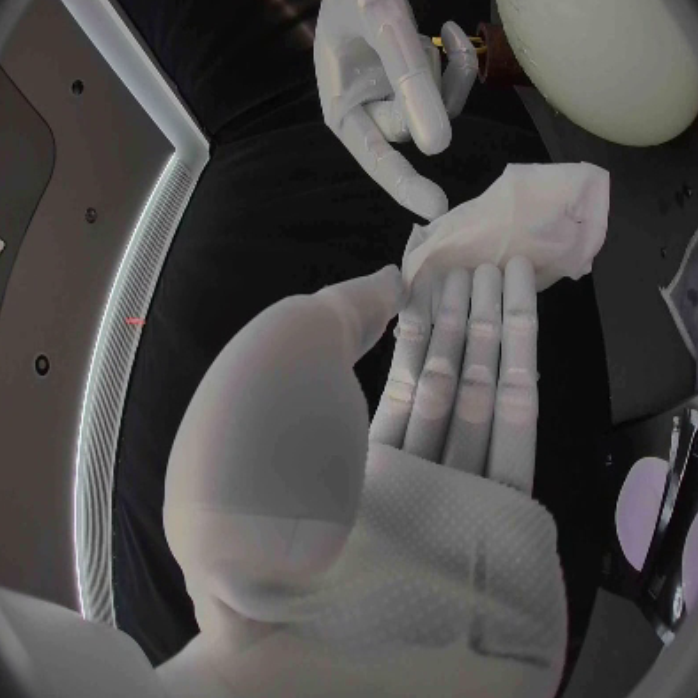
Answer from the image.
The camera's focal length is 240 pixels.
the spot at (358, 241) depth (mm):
673
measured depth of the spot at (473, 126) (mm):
624
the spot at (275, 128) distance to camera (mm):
958
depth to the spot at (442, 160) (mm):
639
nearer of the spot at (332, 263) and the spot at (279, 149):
spot at (332, 263)
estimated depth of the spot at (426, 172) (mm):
649
